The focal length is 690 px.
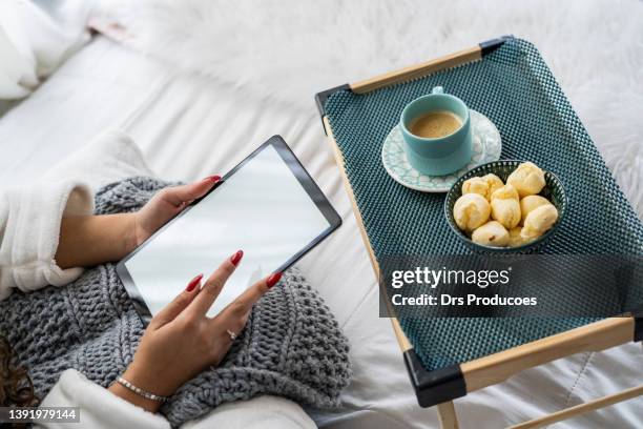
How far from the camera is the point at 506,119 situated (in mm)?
870

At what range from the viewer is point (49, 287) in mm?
870

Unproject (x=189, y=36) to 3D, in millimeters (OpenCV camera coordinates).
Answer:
(-257, -348, 1338)

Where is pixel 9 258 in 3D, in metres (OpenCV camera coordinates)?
(-0.39, 0.05, 0.85)

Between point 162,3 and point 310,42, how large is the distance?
33 centimetres

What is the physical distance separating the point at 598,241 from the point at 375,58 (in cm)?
60

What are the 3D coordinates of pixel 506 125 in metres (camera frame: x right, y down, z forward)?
(0.23, -0.11, 0.86)

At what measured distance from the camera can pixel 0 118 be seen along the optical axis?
1366mm

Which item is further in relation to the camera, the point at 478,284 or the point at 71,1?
the point at 71,1

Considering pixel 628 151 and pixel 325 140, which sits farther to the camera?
pixel 325 140

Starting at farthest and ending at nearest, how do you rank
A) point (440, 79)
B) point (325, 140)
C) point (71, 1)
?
point (71, 1) → point (325, 140) → point (440, 79)

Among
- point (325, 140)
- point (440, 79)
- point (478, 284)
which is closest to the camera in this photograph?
point (478, 284)

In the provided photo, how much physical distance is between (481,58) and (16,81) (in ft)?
2.99

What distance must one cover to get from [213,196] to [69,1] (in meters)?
0.81

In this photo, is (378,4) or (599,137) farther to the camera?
(378,4)

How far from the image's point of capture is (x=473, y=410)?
0.83 metres

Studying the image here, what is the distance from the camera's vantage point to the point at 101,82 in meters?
1.35

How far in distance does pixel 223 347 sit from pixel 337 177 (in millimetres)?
400

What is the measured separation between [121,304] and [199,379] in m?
0.16

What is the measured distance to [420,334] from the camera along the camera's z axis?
71cm

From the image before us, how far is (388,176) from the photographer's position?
2.83 ft

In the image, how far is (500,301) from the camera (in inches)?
28.3

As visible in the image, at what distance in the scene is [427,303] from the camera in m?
0.74
